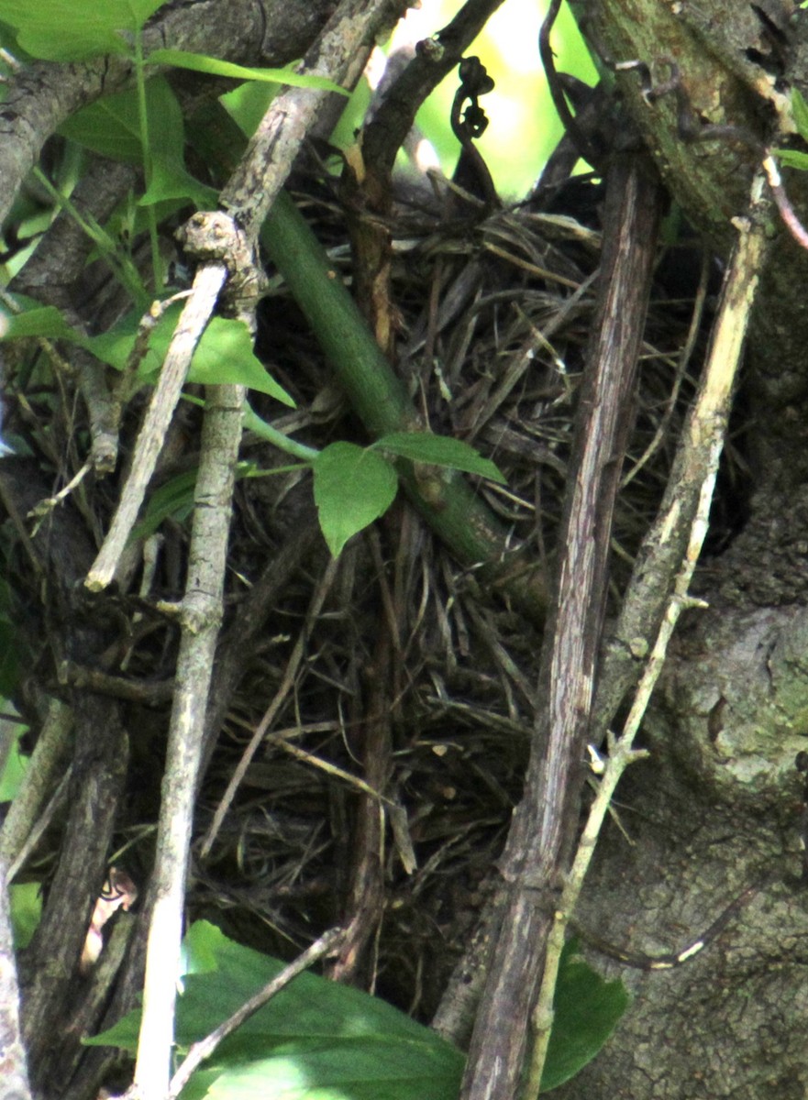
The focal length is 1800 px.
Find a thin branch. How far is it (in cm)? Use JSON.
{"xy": [158, 420], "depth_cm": 33.2}
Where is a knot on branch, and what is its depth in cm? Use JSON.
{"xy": [228, 253], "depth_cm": 36.1}
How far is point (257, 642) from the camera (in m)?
0.462
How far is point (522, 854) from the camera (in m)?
0.386
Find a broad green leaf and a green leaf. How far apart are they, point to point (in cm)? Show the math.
Broad green leaf: pixel (208, 356), depth ≈ 36.0 cm
Green leaf: pixel (241, 70), depth ≈ 35.9 cm
Difference across the image ≈ 5.7 cm
Depth difference = 36.0 - 35.9 = 0.1 cm
Total distance = √(difference across the image² + depth difference²) = √(5.7² + 0.1²) = 5.7 cm
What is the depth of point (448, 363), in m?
0.497
